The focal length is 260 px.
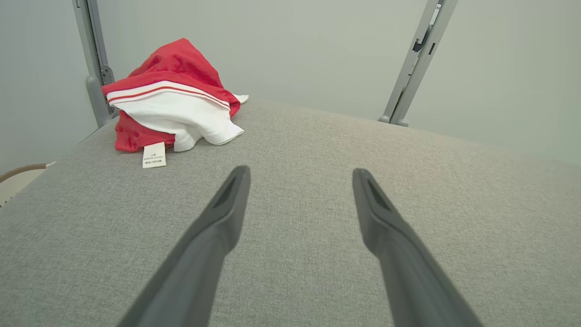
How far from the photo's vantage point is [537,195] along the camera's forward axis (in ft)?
1.291

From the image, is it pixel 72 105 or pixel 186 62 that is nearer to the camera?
pixel 186 62

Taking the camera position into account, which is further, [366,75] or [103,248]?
[366,75]

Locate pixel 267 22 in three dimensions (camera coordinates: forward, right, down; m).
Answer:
(0.768, -0.070, -0.426)

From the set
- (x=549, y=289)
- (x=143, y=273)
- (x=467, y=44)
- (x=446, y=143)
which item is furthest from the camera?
(x=467, y=44)

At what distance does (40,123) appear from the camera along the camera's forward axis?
0.594 meters

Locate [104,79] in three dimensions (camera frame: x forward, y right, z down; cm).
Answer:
(85.6, -63.4, -28.8)

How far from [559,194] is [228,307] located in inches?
21.75

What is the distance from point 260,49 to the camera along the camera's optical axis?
2.665ft

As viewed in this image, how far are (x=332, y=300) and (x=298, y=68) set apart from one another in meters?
0.755

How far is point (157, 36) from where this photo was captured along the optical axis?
0.801 m

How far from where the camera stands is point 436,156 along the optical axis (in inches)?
17.17

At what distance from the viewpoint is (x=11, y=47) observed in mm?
498

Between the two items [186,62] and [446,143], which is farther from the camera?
[446,143]

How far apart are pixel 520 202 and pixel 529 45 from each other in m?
0.688

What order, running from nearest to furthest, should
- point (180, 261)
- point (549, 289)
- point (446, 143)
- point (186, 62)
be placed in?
point (180, 261)
point (549, 289)
point (186, 62)
point (446, 143)

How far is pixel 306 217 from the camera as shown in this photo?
11.06 inches

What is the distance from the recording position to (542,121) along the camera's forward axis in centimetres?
87.1

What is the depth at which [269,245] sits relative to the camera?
0.250m

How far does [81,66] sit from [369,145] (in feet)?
2.622

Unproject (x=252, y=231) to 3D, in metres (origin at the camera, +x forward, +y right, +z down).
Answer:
(0.258, -0.038, 0.069)

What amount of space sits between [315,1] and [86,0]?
66.4cm

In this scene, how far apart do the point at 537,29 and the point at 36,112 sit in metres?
1.375
